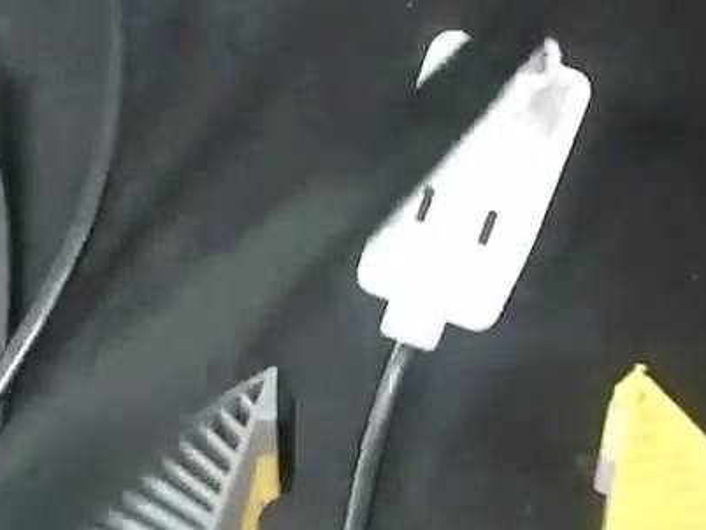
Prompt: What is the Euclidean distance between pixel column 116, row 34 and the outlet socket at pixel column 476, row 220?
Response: 8.5 cm

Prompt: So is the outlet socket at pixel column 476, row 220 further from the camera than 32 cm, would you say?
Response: no

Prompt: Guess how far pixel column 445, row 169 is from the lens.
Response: 16.5 cm

